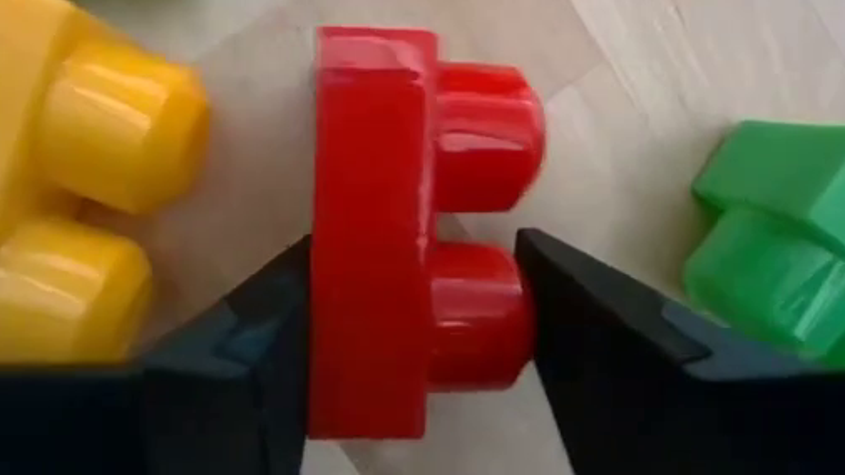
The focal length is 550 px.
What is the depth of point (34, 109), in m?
0.08
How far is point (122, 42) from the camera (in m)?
0.09
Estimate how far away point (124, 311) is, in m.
0.09
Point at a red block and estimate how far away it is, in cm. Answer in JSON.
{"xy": [395, 223], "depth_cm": 8.5}
